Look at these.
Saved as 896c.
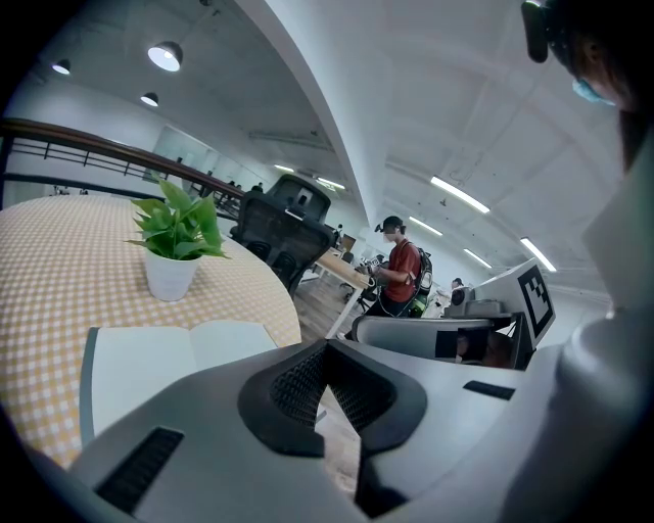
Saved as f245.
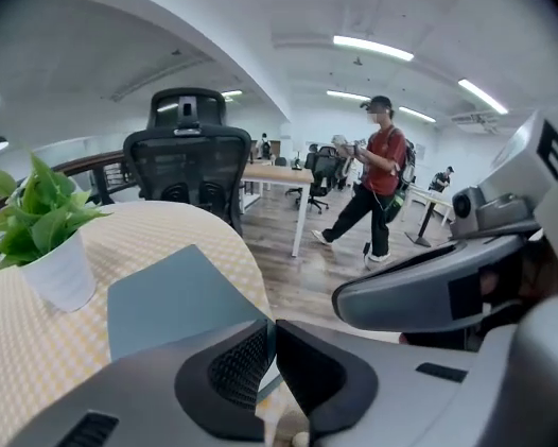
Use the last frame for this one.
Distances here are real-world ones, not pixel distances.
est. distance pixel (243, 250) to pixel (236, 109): 562 centimetres
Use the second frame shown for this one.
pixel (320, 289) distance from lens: 118 centimetres
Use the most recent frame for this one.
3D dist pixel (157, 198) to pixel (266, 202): 253 centimetres
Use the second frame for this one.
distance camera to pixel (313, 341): 7 centimetres
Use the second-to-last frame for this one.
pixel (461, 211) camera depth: 337 centimetres
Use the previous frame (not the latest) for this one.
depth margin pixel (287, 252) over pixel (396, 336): 74 centimetres
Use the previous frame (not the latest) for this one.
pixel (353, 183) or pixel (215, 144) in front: Pixel (353, 183)
